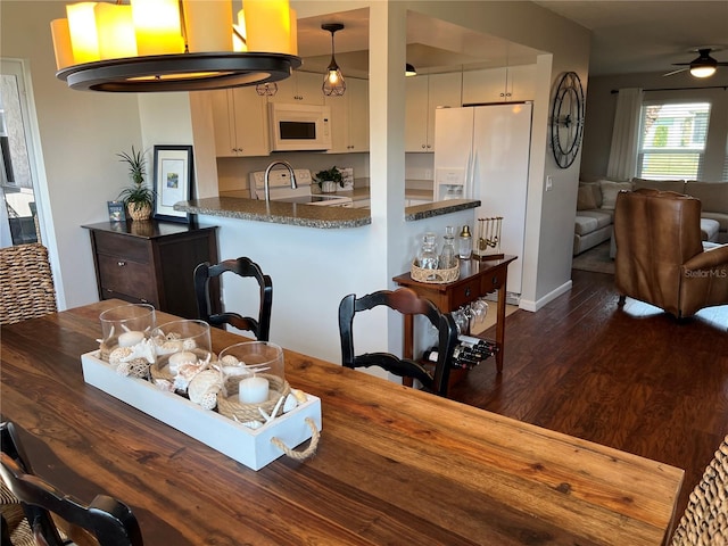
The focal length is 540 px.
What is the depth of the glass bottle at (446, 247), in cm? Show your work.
Endpoints: (448, 226), (447, 269)
Physical span ≈ 23.1 cm
Span in pixels = sqrt((448 - 447)^2 + (269 - 226)^2) = 43 px
Distance = focal length * physical span / span in pixels = 540 * 23.1 / 43 = 290.1 cm
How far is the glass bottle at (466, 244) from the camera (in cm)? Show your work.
Endpoints: (465, 224), (465, 259)
Physical span ≈ 20.7 cm
Span in pixels = 259 - 224 = 35 px
Distance = focal length * physical span / span in pixels = 540 * 20.7 / 35 = 319.4 cm
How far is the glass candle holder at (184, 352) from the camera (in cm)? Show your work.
Endpoints: (183, 319), (183, 396)
Physical span ≈ 20.9 cm
Span in pixels = 396 - 319 = 77 px
Distance = focal length * physical span / span in pixels = 540 * 20.9 / 77 = 146.6 cm
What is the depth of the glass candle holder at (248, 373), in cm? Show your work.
Endpoints: (219, 370), (284, 370)
Physical span ≈ 15.1 cm
Span in pixels = 284 - 219 = 65 px
Distance = focal length * physical span / span in pixels = 540 * 15.1 / 65 = 125.4 cm
